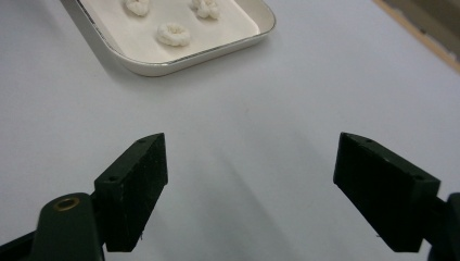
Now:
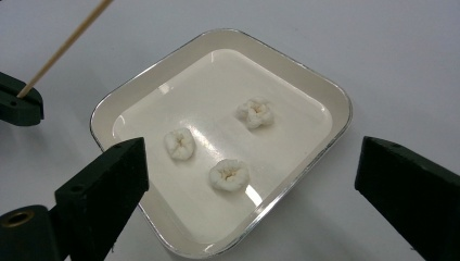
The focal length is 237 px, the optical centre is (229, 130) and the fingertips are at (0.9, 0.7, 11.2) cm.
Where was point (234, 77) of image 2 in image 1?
out of view
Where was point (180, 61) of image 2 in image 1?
out of view
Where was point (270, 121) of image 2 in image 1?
[216, 15]
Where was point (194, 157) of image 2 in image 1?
[147, 17]
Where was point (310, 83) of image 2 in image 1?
[252, 4]
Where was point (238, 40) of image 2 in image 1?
out of view
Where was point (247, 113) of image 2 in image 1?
[200, 2]
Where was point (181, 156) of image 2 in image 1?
[136, 9]
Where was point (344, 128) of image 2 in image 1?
[266, 30]
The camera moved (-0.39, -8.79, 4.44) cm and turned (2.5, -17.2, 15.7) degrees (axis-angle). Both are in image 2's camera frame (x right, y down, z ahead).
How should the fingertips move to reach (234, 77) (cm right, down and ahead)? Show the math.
Match in image 1: out of view, so can't triangulate
Depth ≈ 20.5 cm
Right of the camera = (x − centre x) × depth / focal length = (234 − 229) × 20.5 / 237 = 0.4 cm
Down from the camera = (y − centre y) × depth / focal length = (77 − 130) × 20.5 / 237 = -4.6 cm
Offset = (right, down, depth) − fingertips = (0.4, -4.6, 20.5) − (0.9, 0.7, 11.2) = (-0.5, -5.3, 9.3) cm
Between the fingers? no
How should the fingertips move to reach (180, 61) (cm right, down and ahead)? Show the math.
Match in image 1: out of view, so can't triangulate
Depth ≈ 21.3 cm
Right of the camera = (x − centre x) × depth / focal length = (180 − 229) × 21.3 / 237 = -4.4 cm
Down from the camera = (y − centre y) × depth / focal length = (61 − 130) × 21.3 / 237 = -6.2 cm
Offset = (right, down, depth) − fingertips = (-4.4, -6.2, 21.3) − (0.9, 0.7, 11.2) = (-5.3, -6.9, 10.1) cm
Between the fingers? no
